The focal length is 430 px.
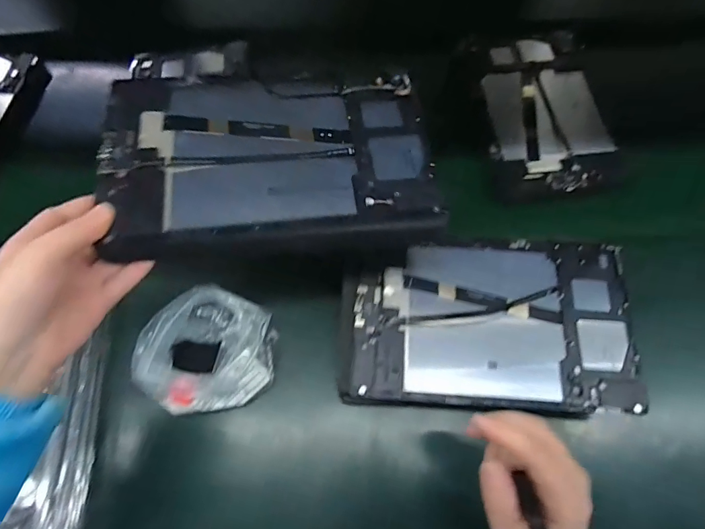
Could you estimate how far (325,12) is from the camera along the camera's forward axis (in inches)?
36.89

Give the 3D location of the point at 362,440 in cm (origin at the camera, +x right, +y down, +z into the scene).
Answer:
(0.9, 16.2, 39.8)

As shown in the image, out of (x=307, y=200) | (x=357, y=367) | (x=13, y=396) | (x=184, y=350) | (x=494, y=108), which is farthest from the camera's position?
(x=494, y=108)

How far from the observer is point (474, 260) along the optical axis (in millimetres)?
403

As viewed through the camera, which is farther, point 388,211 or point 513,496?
point 388,211

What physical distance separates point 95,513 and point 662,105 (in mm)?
743

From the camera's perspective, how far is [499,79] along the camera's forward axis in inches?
21.13

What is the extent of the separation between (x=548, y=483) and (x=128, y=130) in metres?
0.365

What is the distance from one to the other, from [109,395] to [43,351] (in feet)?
0.649

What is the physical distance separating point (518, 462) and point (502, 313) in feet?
0.509

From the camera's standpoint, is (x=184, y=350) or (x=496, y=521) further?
(x=184, y=350)

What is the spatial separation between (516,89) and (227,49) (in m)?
0.375

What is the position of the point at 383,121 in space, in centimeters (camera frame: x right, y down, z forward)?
(2.5, -11.5, 34.8)

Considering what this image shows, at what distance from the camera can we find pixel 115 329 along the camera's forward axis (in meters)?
0.432

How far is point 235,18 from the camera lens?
913mm

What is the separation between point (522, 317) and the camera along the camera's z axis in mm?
385

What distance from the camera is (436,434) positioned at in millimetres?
382

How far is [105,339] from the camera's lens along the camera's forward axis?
1.380 ft

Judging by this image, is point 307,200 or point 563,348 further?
point 563,348

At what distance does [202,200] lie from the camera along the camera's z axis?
306 millimetres

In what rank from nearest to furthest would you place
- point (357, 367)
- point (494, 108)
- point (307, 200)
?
point (307, 200) → point (357, 367) → point (494, 108)

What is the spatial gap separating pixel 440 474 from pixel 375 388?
9.6 centimetres

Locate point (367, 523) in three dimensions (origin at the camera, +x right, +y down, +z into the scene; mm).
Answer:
(13, 223, 374)
